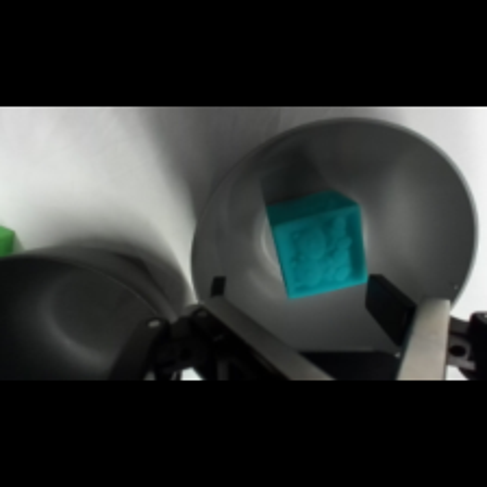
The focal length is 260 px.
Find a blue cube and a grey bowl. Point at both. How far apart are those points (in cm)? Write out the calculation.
Blue cube: pixel (318, 244), depth ≈ 17.1 cm
Grey bowl: pixel (425, 185), depth ≈ 17.1 cm
Gap in the image plane ≈ 7.9 cm
Depth gap = 17.1 - 17.1 = 0.0 cm
Distance = √(gap in the image plane² + depth gap²) = √(7.9² + 0.0²) = 7.9 cm
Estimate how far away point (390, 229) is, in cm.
20.7
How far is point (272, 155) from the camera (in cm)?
19.3
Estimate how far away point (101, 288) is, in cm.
24.0
